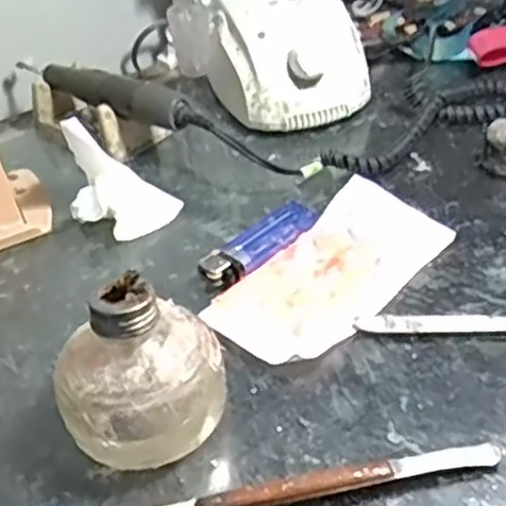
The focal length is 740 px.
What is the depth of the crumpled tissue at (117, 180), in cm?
45.8
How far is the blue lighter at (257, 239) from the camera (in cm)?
43.9
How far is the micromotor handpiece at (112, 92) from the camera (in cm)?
54.3
